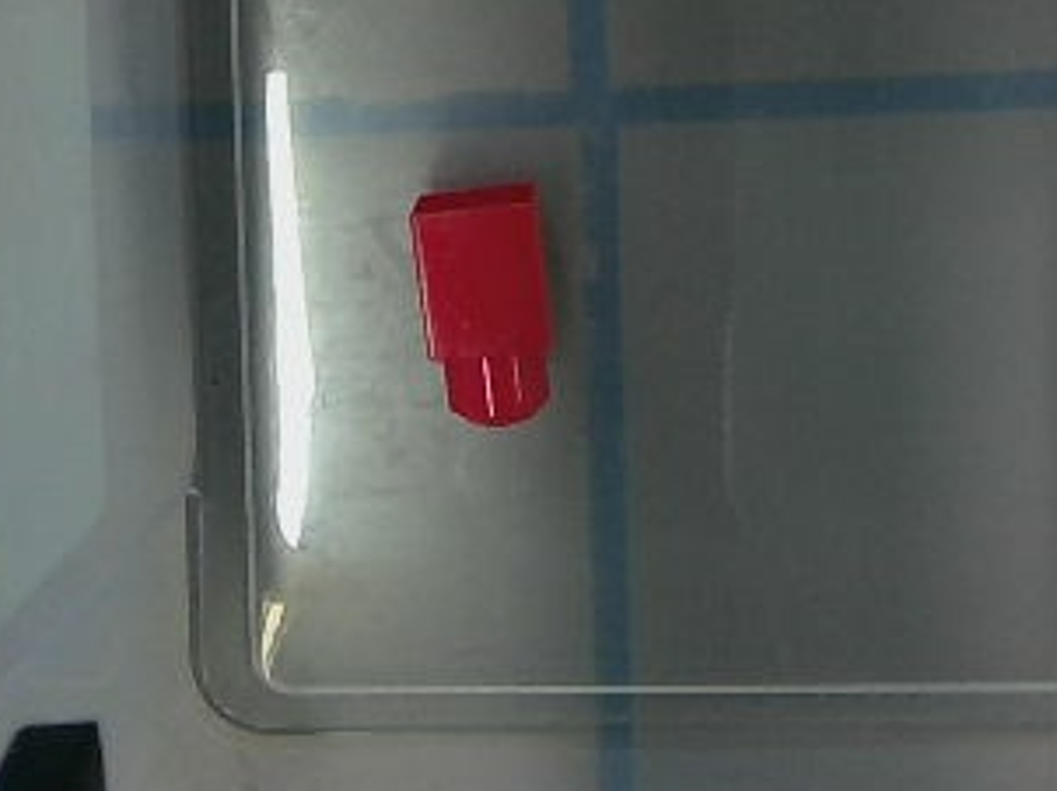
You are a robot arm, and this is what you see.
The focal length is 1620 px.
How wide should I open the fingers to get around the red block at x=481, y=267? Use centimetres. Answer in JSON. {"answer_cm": 3.0}
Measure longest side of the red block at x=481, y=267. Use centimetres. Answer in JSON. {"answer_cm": 5.9}
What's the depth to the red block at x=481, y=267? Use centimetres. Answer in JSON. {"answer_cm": 39.4}
